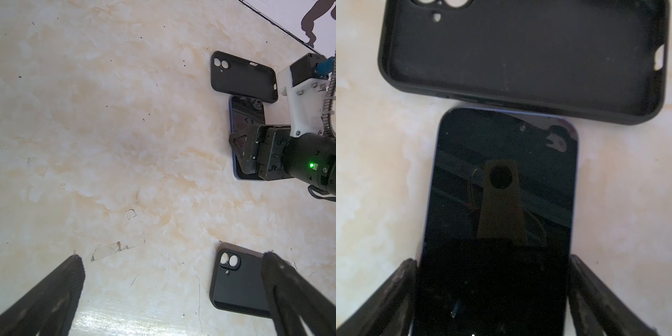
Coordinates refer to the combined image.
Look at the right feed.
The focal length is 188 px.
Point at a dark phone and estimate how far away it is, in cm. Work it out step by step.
Position in the image: (500, 203)
Edges: (427, 220), (570, 233)
Apparent span = sqrt((570 - 427)^2 + (233 - 220)^2) = 144 px
Physical span ≈ 6.9 cm
Distance = focal length * physical span / apparent span = 188 * 6.9 / 144 = 9.0 cm
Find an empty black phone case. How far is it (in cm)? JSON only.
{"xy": [520, 58], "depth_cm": 10.4}
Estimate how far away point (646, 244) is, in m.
0.10
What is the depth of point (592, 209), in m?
0.10
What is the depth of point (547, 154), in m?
0.10
